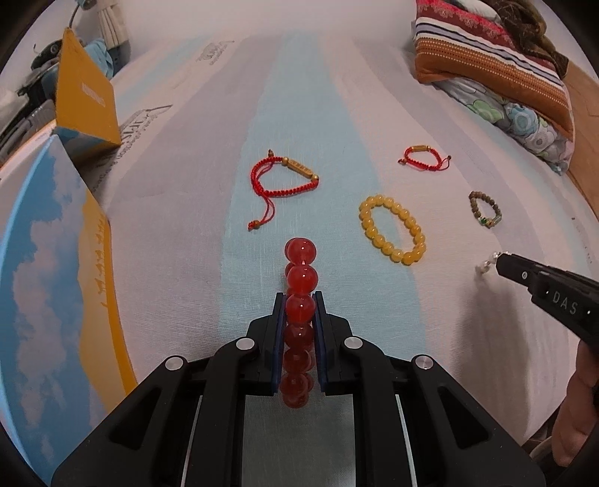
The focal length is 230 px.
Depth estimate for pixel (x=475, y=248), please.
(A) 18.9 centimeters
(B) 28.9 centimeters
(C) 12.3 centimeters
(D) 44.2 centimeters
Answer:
A
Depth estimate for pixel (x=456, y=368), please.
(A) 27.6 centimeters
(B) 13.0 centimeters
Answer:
B
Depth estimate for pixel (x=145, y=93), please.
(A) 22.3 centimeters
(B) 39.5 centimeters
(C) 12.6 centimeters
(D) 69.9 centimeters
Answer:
B
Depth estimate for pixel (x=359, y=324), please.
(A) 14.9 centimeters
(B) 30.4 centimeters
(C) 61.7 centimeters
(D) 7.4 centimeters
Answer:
A
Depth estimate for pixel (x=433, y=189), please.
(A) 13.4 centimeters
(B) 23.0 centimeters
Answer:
B
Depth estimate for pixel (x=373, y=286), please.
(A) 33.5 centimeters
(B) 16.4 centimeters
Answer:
B
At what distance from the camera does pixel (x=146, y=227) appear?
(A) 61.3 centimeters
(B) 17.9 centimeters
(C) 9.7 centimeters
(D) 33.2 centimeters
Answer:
B
